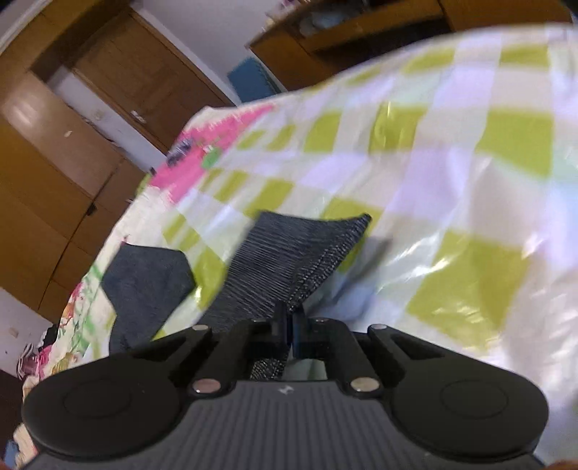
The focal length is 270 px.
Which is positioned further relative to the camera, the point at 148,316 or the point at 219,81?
the point at 219,81

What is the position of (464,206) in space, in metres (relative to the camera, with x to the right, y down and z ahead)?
(0.107, -0.022, 0.134)

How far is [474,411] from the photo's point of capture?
0.127 ft

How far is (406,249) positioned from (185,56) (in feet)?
10.200

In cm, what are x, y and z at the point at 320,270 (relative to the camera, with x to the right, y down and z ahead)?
(1.8, 1.4, 13.7)

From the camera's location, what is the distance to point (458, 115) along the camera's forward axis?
16.3 cm

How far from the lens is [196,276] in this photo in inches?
11.63

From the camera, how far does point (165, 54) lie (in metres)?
2.113

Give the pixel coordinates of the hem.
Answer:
(306, 253)

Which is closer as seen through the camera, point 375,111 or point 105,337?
point 375,111

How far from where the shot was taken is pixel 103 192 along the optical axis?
1.794m

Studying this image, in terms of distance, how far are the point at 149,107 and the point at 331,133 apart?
270.9 centimetres

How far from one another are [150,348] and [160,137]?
2850 mm

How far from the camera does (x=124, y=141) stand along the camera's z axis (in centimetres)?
219.5

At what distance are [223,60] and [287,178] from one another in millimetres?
2509

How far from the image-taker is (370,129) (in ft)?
0.788

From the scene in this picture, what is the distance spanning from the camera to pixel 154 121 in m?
2.305

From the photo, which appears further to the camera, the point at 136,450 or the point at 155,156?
the point at 155,156
